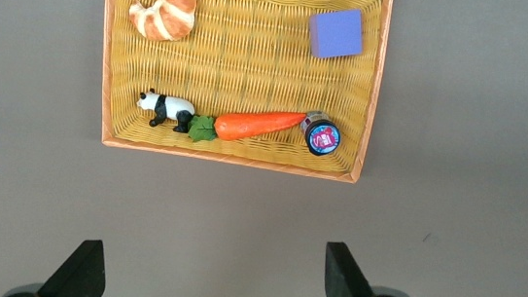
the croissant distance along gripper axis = 390mm
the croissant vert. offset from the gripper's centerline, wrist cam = 174mm up
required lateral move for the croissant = Left
